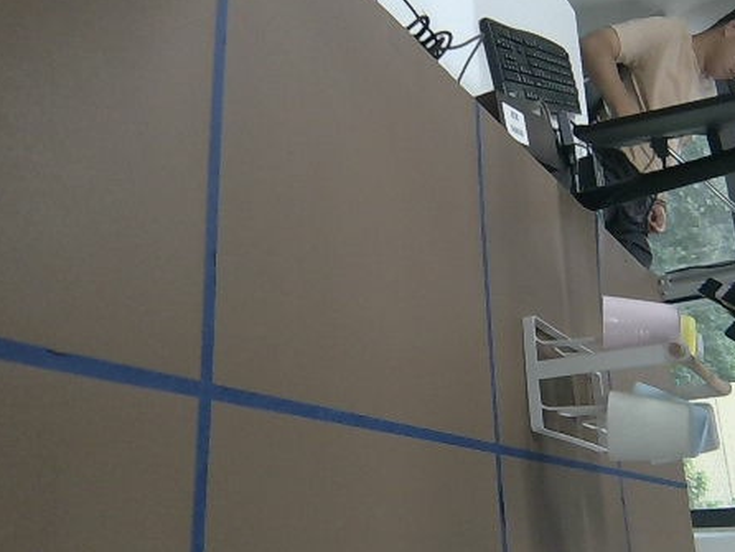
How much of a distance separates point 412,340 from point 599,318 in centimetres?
55.8

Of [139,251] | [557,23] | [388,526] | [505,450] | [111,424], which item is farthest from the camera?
[557,23]

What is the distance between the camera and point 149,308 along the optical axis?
43.1 cm

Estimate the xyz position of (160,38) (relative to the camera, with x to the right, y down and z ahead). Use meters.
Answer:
(-0.127, -0.146, 0.482)

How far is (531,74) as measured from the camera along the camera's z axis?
1353 millimetres

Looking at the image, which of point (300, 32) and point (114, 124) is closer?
point (114, 124)

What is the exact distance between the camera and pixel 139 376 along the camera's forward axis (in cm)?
41.7

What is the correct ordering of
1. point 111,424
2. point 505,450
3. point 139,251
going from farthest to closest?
point 505,450 > point 139,251 > point 111,424

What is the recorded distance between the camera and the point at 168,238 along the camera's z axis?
45.3cm

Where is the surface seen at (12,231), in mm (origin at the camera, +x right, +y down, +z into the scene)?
(-167, -21, 373)

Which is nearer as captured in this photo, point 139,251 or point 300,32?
point 139,251

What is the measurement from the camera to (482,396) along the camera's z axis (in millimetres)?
751

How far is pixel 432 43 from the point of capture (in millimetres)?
918

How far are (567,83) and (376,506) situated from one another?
1.18 meters

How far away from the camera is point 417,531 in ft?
2.00

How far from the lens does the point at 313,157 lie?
1.945ft

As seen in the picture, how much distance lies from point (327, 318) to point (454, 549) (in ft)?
0.79

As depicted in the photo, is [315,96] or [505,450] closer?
[315,96]

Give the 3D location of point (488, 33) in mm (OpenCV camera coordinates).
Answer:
(197, -393, 1239)

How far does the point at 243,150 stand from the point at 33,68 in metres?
0.15

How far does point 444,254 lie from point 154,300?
366mm

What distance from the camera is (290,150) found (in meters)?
0.57

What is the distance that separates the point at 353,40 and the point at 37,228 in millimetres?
378
